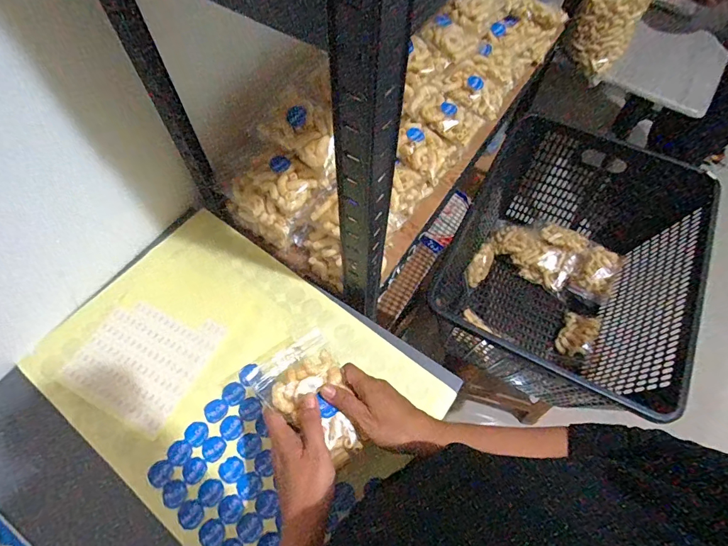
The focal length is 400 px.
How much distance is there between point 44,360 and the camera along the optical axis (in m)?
0.522

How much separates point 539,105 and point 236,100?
0.794 m

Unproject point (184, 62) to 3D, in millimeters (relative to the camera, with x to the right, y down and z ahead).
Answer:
(-225, -263, 507)

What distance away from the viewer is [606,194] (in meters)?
0.929

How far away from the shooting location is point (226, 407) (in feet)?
1.650

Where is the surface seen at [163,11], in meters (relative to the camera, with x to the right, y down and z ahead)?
(-0.235, -0.306, 0.473)

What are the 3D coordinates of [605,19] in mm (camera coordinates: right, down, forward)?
(520, -545, 871)

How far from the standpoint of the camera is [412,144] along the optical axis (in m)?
0.631

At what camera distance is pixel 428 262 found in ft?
3.346

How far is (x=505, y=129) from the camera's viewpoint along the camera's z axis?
3.258 feet

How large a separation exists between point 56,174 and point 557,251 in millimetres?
962

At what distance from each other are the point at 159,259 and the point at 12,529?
1.140 ft

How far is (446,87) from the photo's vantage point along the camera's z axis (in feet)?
2.263

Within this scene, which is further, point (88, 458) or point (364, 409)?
point (88, 458)

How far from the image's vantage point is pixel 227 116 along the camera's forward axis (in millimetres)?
543

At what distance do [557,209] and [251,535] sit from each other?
3.087ft

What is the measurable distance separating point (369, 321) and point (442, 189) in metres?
0.279

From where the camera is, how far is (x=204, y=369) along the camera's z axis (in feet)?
1.725

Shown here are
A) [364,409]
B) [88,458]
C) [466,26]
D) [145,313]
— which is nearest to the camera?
[364,409]

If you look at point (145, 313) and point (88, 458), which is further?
point (145, 313)

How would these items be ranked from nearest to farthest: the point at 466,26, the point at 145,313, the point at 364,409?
the point at 364,409
the point at 145,313
the point at 466,26

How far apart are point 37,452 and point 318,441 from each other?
1.172 feet

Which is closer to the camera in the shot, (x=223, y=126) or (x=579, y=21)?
(x=223, y=126)
